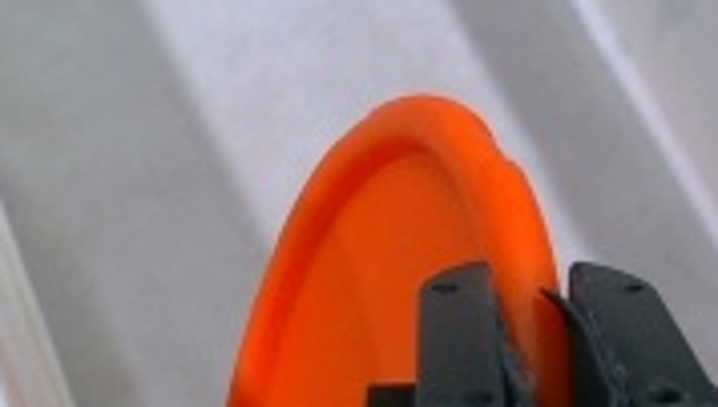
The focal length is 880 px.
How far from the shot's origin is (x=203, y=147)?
1.166ft

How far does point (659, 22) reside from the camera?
0.374 metres

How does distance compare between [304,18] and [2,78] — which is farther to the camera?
[304,18]

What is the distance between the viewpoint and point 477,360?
87 mm

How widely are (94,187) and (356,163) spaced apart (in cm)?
17.1

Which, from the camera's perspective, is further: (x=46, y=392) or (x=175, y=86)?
(x=175, y=86)

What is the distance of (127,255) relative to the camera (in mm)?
335

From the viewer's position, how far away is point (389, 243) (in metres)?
0.199

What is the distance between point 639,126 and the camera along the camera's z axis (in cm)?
38.6

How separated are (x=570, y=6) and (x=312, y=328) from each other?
24.6 centimetres

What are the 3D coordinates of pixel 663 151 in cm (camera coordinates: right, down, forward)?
(13.7, -2.4, 38.3)

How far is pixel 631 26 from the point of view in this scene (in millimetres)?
390

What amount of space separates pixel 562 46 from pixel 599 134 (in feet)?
0.149

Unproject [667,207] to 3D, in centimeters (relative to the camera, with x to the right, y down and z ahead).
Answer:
(13.6, 0.2, 37.4)

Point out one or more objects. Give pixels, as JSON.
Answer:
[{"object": "plate", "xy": [385, 316]}]

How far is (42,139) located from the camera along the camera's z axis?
0.348 m

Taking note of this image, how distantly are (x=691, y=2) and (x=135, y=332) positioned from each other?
25.4 centimetres

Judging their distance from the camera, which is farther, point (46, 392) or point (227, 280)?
point (227, 280)
